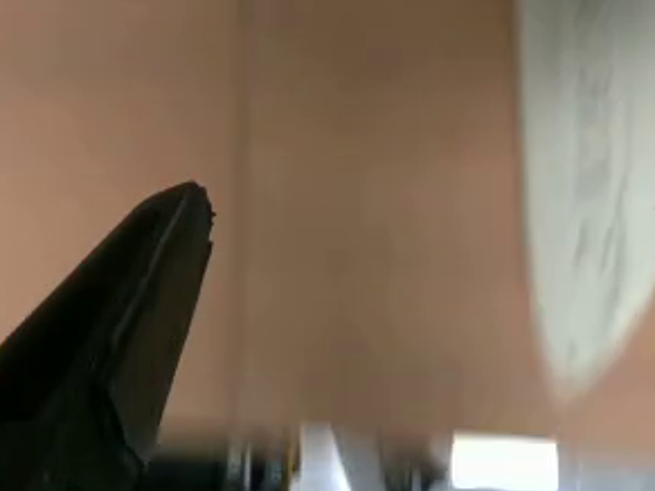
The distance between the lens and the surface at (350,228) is 23.2 centimetres.
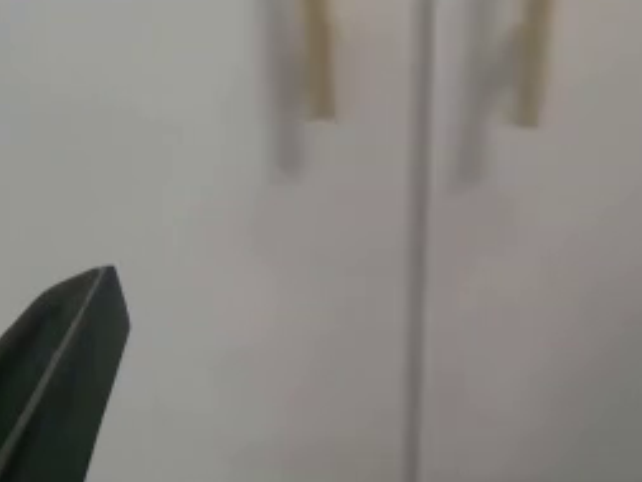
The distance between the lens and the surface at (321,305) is 44.6 centimetres.
